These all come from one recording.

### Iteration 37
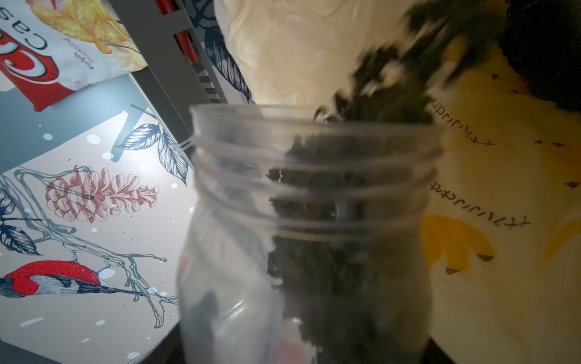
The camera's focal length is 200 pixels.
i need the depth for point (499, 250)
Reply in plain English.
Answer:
Point (499, 250) sits about 14.3 centimetres away.

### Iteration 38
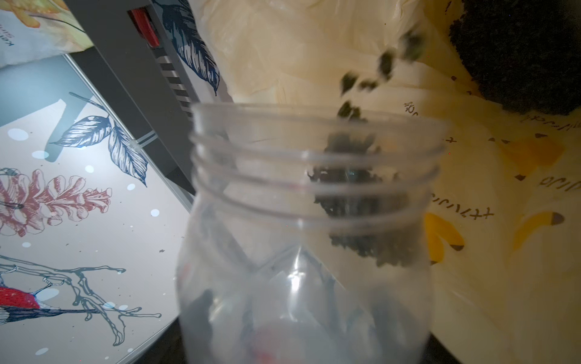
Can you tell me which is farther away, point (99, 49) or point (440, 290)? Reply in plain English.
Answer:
My answer is point (99, 49).
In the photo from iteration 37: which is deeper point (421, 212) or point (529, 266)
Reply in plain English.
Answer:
Looks like point (421, 212).
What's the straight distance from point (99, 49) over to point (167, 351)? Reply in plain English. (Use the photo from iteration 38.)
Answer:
About 21.0 centimetres, straight-line.
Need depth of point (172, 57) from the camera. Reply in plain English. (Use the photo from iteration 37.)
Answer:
Roughly 20.6 centimetres from the viewpoint.
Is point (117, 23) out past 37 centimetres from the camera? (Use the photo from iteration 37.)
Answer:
No.
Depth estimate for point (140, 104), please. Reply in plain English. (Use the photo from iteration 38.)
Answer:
19.2 centimetres, roughly.
